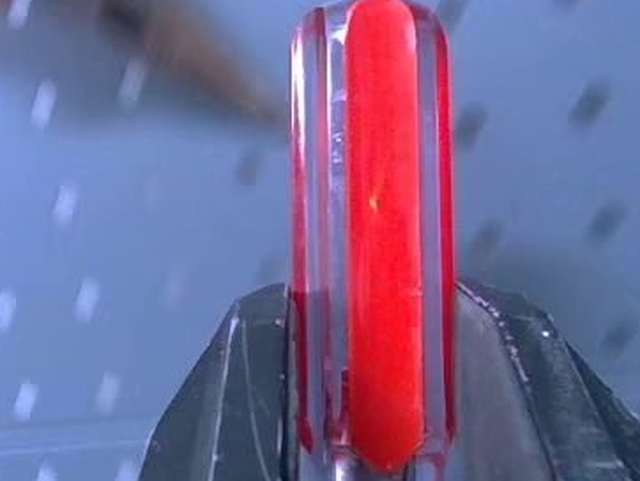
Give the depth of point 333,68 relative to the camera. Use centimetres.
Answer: Around 9.4 centimetres.
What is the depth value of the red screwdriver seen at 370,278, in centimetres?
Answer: The depth is 9.2 centimetres.
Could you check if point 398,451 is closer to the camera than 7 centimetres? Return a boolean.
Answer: False
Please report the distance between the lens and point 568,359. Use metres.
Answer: The camera is 0.078 metres from point 568,359.
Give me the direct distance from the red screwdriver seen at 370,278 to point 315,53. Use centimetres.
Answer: roughly 3.2 centimetres
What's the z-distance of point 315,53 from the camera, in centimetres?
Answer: Maybe 9.6 centimetres.
